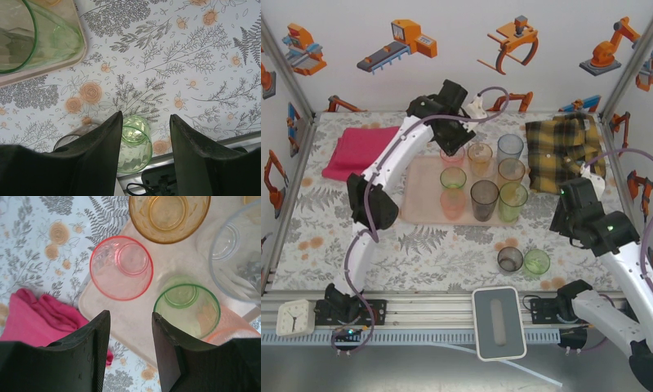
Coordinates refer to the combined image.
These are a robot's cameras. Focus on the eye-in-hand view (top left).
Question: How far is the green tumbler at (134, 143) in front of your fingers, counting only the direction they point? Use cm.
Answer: about 6.4 cm

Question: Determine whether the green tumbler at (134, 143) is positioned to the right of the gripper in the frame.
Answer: no

